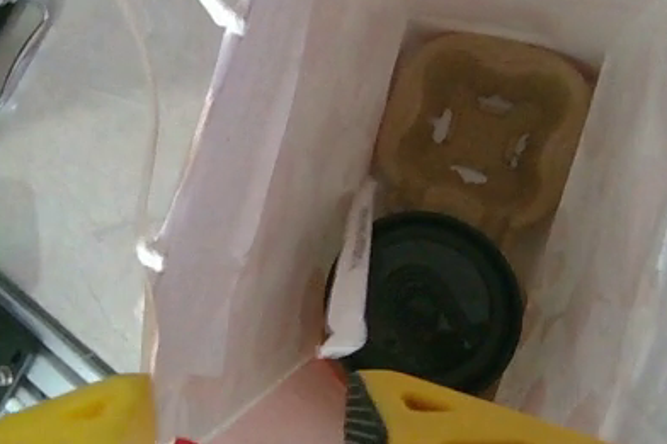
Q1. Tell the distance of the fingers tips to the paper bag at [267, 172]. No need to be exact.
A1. 0.15 m

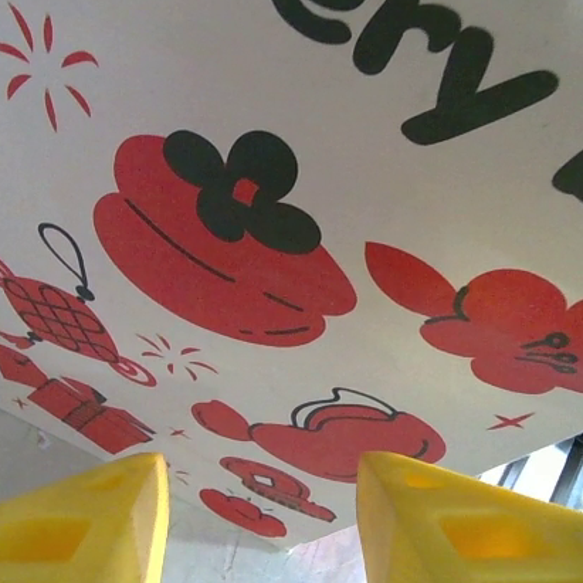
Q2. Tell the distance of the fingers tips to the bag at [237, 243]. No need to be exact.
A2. 0.05 m

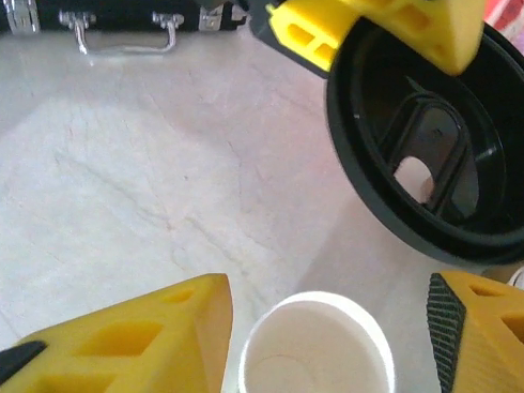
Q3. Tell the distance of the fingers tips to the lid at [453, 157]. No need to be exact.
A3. 0.08 m

